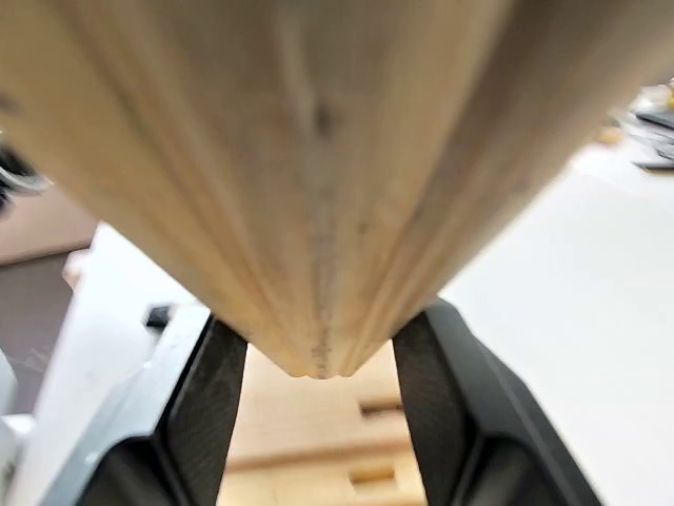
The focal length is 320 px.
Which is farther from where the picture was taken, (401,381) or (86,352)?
(86,352)

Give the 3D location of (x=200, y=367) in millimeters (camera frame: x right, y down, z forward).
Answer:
(-25, 19, 62)

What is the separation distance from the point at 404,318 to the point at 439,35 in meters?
0.056

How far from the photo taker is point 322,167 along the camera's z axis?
0.036 meters

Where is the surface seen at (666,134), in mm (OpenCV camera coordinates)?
(641, -261, 598)

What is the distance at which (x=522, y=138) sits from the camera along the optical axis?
0.036m

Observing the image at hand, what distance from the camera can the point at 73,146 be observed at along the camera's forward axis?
0.035 metres

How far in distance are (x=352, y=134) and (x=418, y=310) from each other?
0.157ft

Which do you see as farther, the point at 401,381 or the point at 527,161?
the point at 401,381

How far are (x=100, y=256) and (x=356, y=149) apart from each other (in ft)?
1.599

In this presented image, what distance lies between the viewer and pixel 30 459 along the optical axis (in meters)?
0.236

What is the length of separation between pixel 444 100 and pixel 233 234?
3.1cm

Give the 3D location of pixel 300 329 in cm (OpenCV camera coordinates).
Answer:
(-0.7, 1.2, 6.8)

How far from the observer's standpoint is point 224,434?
7.3 centimetres

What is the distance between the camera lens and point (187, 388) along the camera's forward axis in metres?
0.058

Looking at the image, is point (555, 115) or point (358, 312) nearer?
point (555, 115)

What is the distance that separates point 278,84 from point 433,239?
30mm

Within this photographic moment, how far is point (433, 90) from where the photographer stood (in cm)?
3.1

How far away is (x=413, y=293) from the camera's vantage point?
61 millimetres

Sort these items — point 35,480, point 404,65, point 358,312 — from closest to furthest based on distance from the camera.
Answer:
point 404,65 → point 358,312 → point 35,480

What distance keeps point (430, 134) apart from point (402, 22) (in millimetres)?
10

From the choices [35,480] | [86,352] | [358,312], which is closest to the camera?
[358,312]

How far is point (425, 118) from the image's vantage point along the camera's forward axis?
33 millimetres
